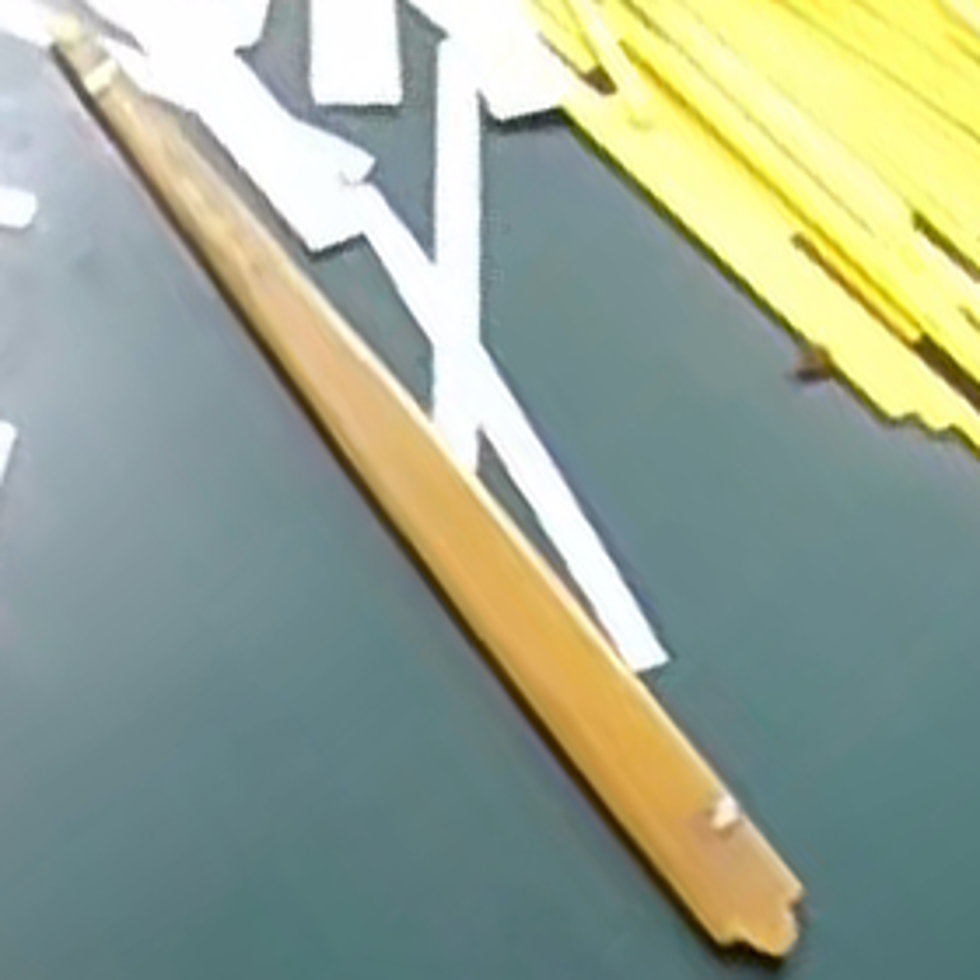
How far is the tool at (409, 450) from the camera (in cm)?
42.1
